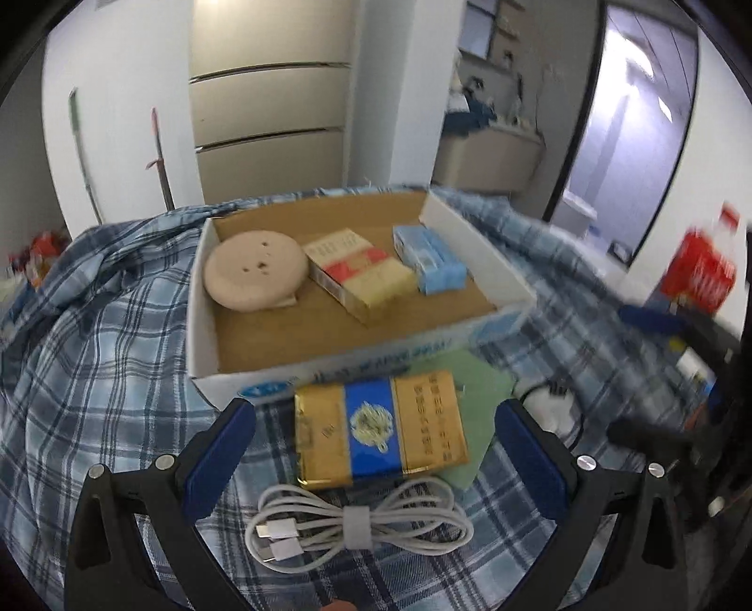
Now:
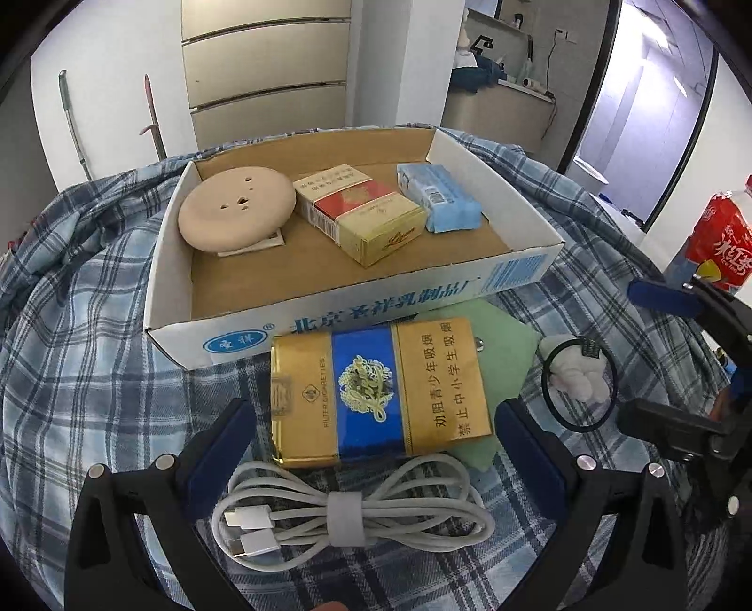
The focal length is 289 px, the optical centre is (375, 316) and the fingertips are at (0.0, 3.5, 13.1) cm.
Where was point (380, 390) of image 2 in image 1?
[382, 428]
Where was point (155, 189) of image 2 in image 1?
[174, 240]
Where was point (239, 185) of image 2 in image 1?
[257, 249]
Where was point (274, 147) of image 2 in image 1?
[284, 210]
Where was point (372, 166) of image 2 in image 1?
[372, 228]
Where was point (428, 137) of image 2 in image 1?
[421, 199]
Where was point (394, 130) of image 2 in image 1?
[391, 194]
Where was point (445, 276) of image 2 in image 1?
[433, 335]
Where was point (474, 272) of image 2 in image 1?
[459, 330]
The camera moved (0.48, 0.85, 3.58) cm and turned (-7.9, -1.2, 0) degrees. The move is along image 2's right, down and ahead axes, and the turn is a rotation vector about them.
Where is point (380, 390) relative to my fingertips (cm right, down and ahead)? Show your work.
Match in image 1: (382, 428)
Lens distortion: small
With the camera's turn undone = (382, 428) rotated by (7.9, 1.2, 0) degrees = (388, 384)
Disparity in x = 388 - 380 = 8 px, too small to triangulate
Estimated depth ~ 10.8 cm
Right of the camera = (x - centre x) * depth / focal length = (380 - 375) * 10.8 / 289 = 0.2 cm
Down from the camera = (y - centre y) * depth / focal length = (390 - 316) * 10.8 / 289 = 2.8 cm
Offset = (right, down, depth) - fingertips = (0.2, 2.8, 10.8) - (0.0, 3.5, 13.1) = (0.2, -0.7, -2.3) cm
If I closed now, would that point be between the fingertips? maybe
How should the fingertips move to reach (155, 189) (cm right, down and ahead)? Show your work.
Match in image 1: (174, 240)
Lens distortion: too large to triangulate
Estimated depth ~ 19.5 cm
Right of the camera ~ -20.9 cm
Down from the camera ~ -12.1 cm
Offset = (right, down, depth) - fingertips = (-20.9, -12.1, 19.5) - (0.0, 3.5, 13.1) = (-20.9, -15.6, 6.4) cm
If I closed now, would that point be between the fingertips? no
